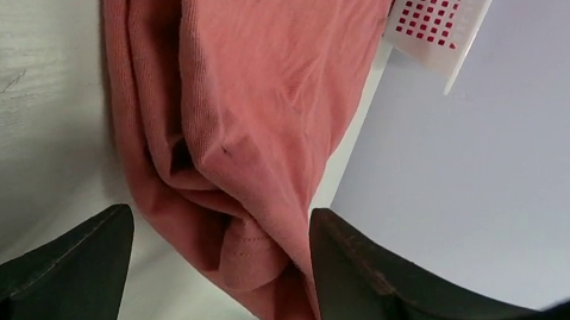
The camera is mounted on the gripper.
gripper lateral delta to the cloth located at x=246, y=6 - right: 8 millimeters
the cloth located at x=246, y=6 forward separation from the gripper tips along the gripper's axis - 57 millimeters
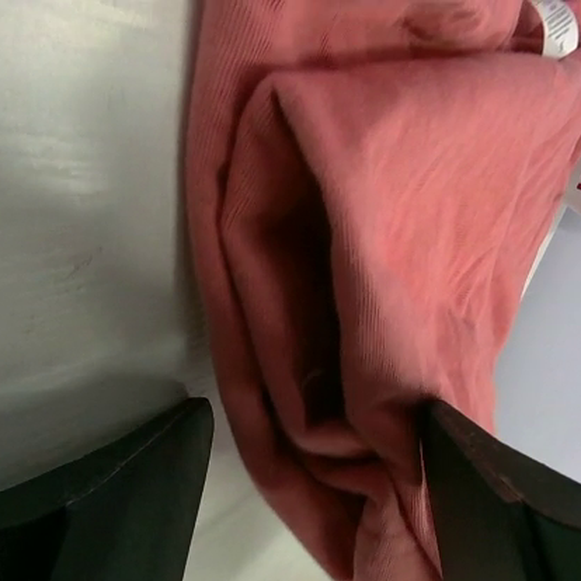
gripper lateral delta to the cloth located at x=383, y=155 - right: 15 millimeters
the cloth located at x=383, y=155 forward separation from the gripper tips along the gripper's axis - 20 millimeters
